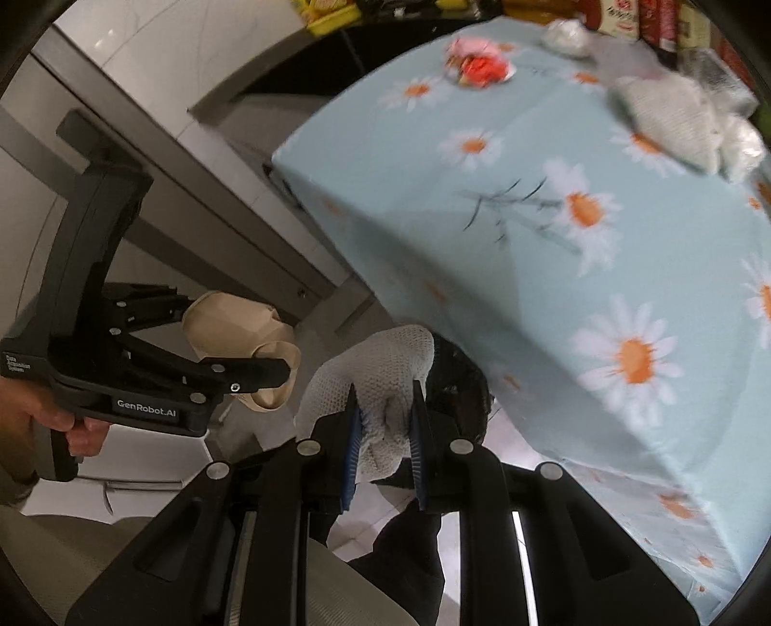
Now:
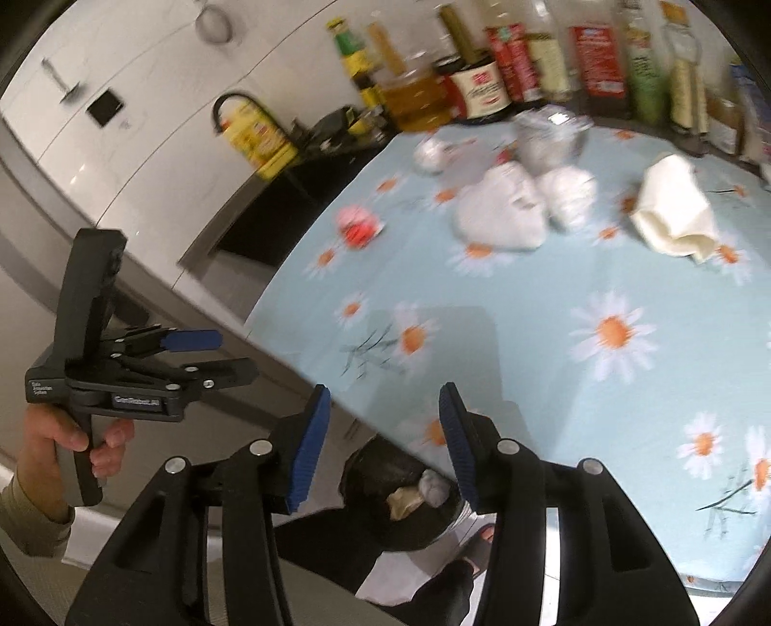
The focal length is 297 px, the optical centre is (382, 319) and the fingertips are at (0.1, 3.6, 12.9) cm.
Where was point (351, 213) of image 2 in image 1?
[476, 44]
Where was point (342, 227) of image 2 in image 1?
[459, 55]
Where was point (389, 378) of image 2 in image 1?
[554, 254]
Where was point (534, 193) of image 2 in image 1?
[717, 123]
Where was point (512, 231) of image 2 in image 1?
[699, 144]
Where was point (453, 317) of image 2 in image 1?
[634, 202]
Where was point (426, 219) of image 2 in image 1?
[568, 90]
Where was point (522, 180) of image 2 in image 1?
[705, 103]
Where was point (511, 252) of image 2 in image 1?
[681, 163]
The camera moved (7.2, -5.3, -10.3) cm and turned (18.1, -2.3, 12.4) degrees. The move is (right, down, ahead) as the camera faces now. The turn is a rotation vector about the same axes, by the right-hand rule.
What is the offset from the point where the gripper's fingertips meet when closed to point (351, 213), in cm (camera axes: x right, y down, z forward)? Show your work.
Match in image 1: (476, 44)
Lens distortion: too large to triangulate
Estimated depth: about 30.4 cm
Right of the camera: about -3.3 cm
Down from the camera: about -11.4 cm
Offset = (right, down, depth) - fingertips = (-3.3, -11.4, 30.4) - (0.1, 3.6, 12.9) = (-3.4, -15.0, 17.5) cm
Between the fingers? no
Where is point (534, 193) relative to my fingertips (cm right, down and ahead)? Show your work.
Match in image 1: (717, 123)
Lens distortion: too large to triangulate
Estimated depth: about 19.0 cm
Right of the camera: about 11.7 cm
Down from the camera: about -9.7 cm
Offset = (right, down, depth) - fingertips = (11.7, -9.7, 19.0) - (0.1, 3.6, 12.9) = (11.6, -13.3, 6.1) cm
Between the fingers? no
